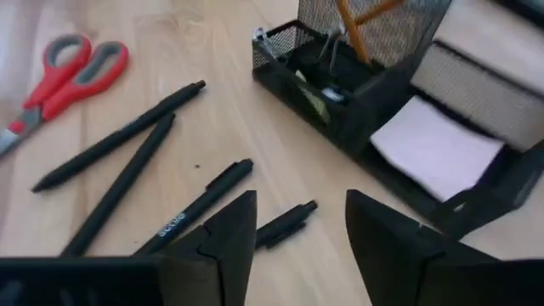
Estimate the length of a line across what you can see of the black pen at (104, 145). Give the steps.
Physical size ≈ 14.4 cm
Opposite edges: (34, 191), (204, 82)
Size in pixels = √((204 - 34)² + (191 - 82)²) = 202 px
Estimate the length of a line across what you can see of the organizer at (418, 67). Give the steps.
Physical size ≈ 11.3 cm
Opposite edges: (356, 161), (450, 47)
Size in pixels = √((450 - 356)² + (161 - 47)²) = 148 px
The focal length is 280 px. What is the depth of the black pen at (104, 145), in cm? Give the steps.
Distance = focal length · physical size / size in pixels = 280 · 14.4 / 202 = 20.0 cm
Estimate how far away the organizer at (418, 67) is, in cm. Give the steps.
Distance = focal length · physical size / size in pixels = 280 · 11.3 / 148 = 21.4 cm
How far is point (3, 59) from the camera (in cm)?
25.5
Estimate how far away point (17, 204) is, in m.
0.175
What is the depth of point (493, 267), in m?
0.042
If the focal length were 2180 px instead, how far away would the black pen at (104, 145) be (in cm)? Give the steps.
Distance = focal length · physical size / size in pixels = 2180 · 14.4 / 202 = 155.4 cm
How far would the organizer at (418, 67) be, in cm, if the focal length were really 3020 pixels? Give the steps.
Distance = focal length · physical size / size in pixels = 3020 · 11.3 / 148 = 230.6 cm
